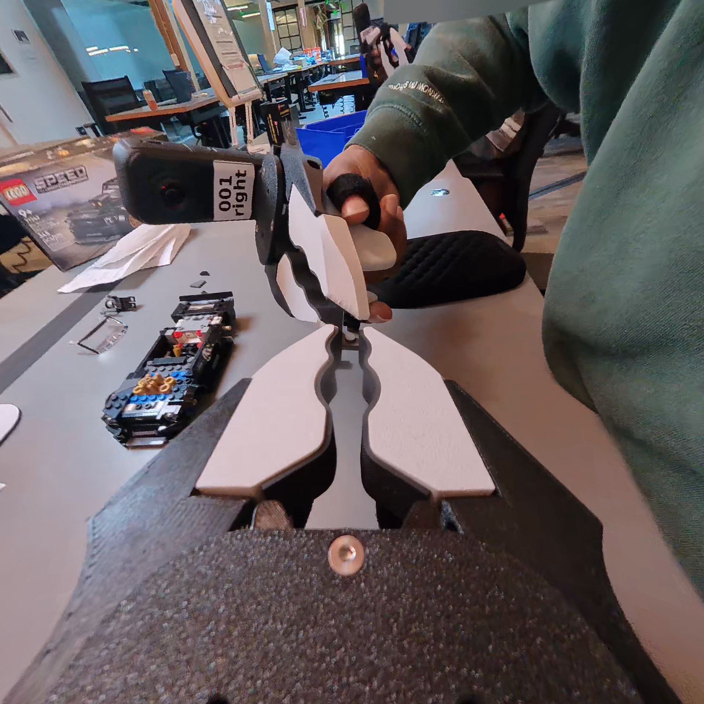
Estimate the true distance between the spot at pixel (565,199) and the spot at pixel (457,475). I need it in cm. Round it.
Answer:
272 centimetres
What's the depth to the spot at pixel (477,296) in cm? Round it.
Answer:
32 centimetres
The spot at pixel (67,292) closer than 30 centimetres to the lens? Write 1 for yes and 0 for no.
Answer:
0
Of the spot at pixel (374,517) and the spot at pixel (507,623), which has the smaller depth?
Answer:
the spot at pixel (507,623)
